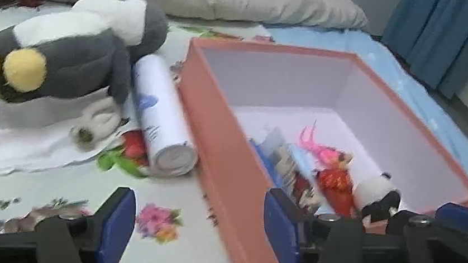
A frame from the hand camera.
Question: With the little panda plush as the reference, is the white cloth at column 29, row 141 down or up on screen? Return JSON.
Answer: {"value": "up"}

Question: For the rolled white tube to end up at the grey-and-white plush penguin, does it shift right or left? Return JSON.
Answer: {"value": "left"}

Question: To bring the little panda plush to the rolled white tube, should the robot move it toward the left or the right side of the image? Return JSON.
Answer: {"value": "left"}

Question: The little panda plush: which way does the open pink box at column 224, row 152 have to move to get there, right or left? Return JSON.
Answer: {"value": "right"}

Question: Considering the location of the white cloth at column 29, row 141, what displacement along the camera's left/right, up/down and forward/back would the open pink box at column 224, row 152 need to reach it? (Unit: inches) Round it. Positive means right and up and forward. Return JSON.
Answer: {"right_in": -9, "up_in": 0, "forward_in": 1}

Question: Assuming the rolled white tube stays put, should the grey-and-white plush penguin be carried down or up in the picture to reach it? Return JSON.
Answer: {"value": "down"}

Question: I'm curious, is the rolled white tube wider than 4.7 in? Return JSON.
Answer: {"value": false}

